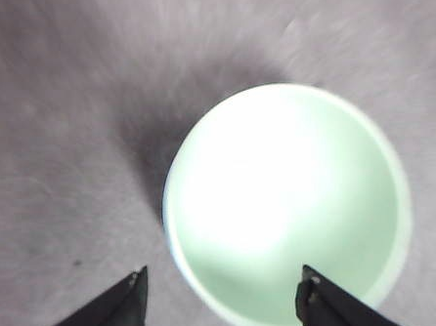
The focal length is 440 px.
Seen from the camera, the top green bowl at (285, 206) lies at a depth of 12.6 in.
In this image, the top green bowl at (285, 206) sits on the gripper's right.
